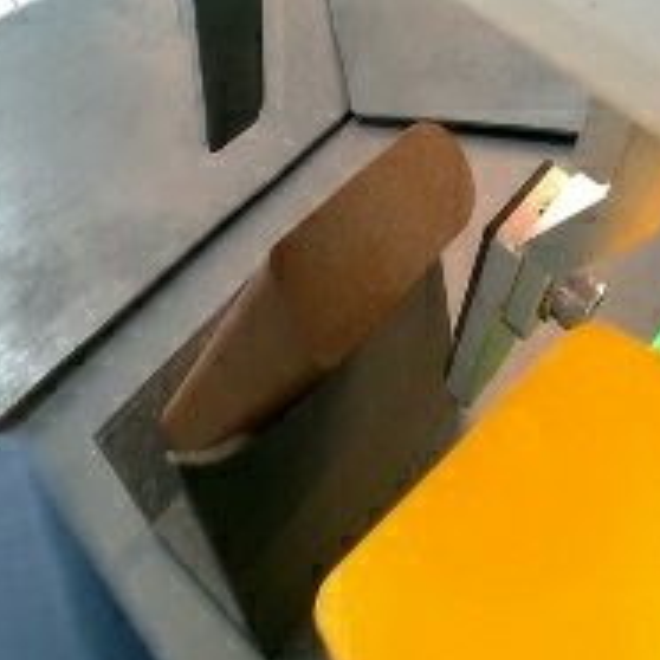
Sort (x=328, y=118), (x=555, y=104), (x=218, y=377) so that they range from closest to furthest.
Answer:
(x=218, y=377), (x=555, y=104), (x=328, y=118)

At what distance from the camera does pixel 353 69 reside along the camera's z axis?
478 millimetres

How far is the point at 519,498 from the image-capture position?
3.20 inches

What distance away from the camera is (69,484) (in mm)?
282

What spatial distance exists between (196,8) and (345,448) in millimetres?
116

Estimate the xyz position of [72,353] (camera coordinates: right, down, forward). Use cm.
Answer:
(-16.6, 1.1, 35.0)

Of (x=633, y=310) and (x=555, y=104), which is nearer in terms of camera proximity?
(x=633, y=310)

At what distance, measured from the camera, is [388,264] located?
12.9 cm

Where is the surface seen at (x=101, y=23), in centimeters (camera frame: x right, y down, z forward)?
(-18.2, -18.3, 43.3)

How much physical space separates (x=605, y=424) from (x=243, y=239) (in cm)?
33.6

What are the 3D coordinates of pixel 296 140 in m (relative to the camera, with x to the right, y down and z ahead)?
(-0.028, -0.117, 0.457)

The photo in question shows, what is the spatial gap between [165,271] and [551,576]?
0.35 meters

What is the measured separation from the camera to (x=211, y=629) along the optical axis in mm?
204

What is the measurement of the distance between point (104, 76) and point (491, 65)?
0.937 ft

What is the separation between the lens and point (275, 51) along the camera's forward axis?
476mm

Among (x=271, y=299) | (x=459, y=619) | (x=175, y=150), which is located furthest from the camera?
(x=175, y=150)

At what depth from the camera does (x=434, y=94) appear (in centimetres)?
42.0

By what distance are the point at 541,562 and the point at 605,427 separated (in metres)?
0.02

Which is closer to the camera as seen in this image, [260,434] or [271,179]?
[260,434]

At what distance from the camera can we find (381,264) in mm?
129

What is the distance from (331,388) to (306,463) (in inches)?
0.80

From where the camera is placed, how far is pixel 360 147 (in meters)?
0.44

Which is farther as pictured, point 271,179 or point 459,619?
point 271,179
